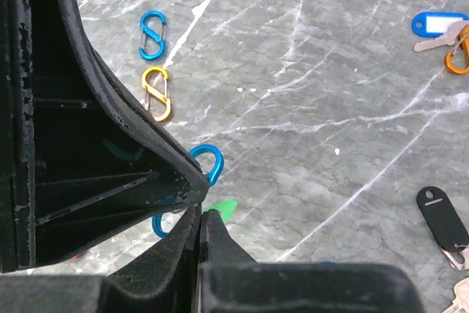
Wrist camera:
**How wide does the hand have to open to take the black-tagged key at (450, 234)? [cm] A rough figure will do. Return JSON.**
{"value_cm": 2}

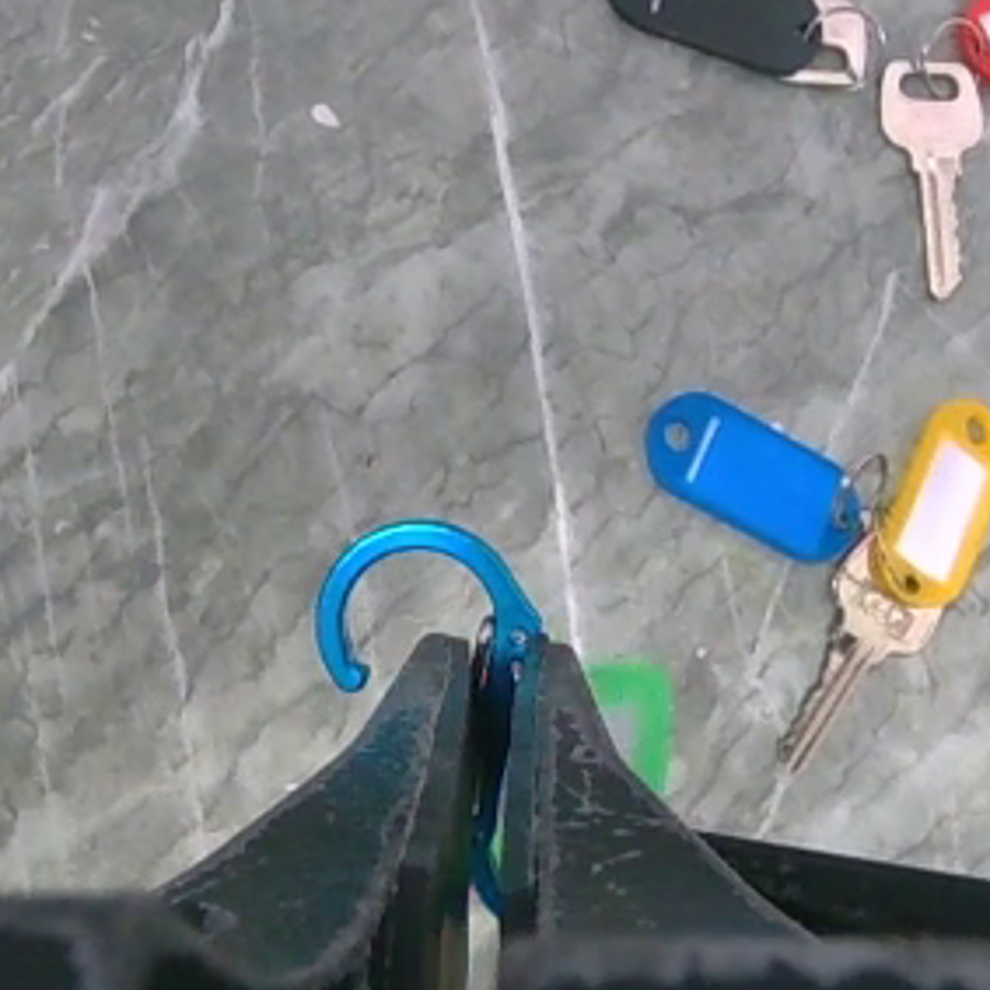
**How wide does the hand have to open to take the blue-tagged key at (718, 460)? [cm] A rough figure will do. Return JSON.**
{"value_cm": 2}

